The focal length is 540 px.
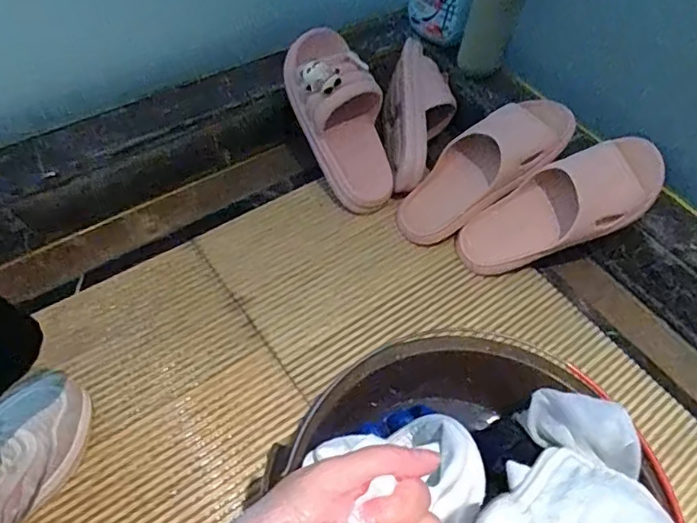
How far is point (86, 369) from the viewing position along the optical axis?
57.7 centimetres

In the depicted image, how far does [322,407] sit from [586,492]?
0.604 ft

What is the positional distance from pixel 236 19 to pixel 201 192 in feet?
0.743

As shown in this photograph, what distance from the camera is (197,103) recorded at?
0.688 meters

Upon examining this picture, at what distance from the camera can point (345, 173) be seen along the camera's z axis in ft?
2.383

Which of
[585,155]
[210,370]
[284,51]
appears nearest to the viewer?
[210,370]

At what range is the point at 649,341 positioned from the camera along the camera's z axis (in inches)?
27.01

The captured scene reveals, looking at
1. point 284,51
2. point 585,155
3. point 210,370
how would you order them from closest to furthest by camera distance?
point 210,370 < point 585,155 < point 284,51

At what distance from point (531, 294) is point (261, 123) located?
1.389 ft

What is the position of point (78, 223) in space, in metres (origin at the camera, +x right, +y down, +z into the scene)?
(-0.334, -0.047, 0.669)

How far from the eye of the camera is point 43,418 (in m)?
0.495

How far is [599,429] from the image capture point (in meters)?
0.389

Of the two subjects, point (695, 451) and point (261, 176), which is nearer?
point (695, 451)

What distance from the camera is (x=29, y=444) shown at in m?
0.478

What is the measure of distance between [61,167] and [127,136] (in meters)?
0.082

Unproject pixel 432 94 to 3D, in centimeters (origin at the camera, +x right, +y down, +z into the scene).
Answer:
(11.8, -23.3, 75.9)

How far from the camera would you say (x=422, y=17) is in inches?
31.57

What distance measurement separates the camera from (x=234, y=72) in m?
0.718

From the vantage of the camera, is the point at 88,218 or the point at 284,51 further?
the point at 284,51

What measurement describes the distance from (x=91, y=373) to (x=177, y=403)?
9.6 centimetres

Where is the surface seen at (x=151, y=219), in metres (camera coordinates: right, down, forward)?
(-0.259, -0.056, 0.714)

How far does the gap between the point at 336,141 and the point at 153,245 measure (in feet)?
0.875

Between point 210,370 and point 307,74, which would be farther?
point 307,74
